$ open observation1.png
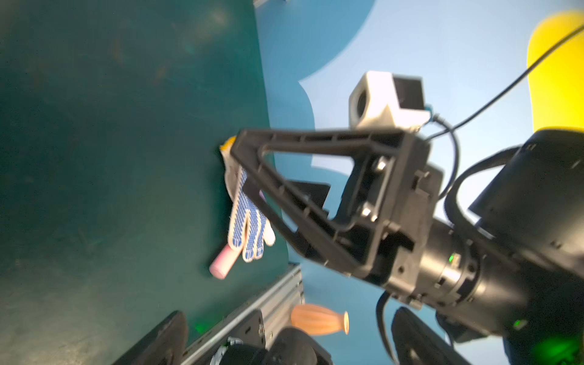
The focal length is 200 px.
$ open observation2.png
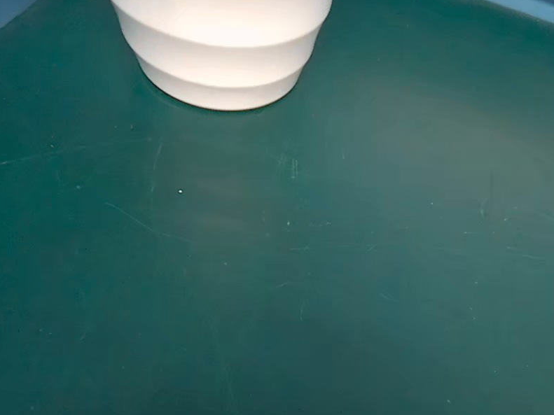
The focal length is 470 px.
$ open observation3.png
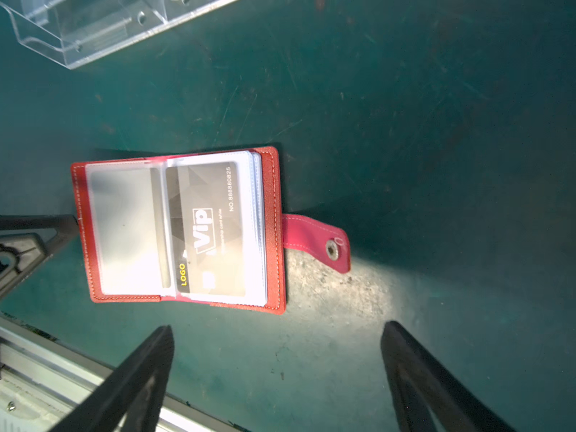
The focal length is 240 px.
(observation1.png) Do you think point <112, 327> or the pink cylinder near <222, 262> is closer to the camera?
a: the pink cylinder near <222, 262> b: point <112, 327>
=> b
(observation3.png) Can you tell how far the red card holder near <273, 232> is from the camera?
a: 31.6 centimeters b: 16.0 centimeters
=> b
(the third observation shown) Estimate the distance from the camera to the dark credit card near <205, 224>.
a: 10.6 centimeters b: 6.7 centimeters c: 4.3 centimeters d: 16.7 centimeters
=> d
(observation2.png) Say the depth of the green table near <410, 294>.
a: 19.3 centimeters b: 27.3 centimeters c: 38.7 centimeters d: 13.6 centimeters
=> a
